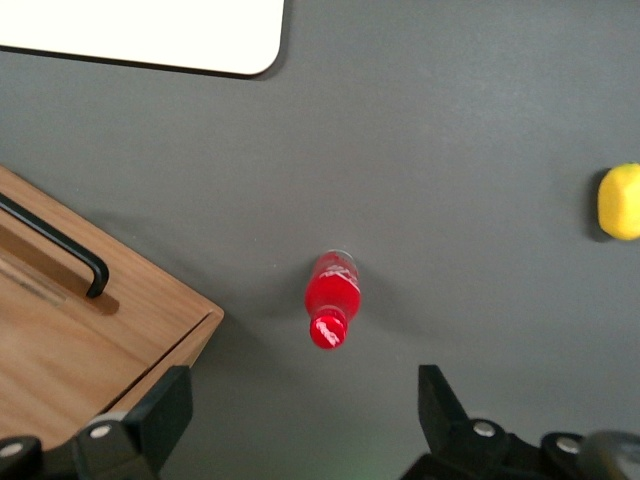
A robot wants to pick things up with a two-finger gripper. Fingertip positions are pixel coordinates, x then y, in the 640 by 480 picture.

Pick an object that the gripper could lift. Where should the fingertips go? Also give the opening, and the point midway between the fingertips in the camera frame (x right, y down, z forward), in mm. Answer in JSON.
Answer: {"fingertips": [[298, 316], [360, 320]], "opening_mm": 50, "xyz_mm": [3, 63, 311]}

